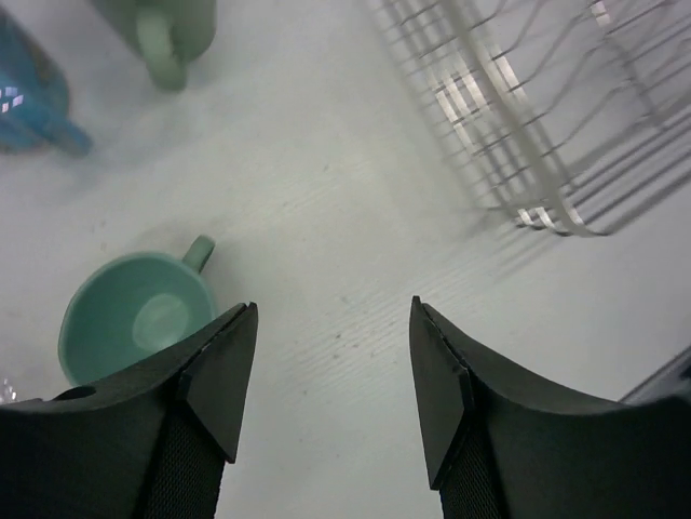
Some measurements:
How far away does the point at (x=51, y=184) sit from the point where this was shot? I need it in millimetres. Around 297 mm.
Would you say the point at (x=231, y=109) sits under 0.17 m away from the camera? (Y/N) N.
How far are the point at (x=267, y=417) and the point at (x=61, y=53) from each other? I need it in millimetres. Around 307 mm.
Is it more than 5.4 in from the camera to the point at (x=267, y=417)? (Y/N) Y.
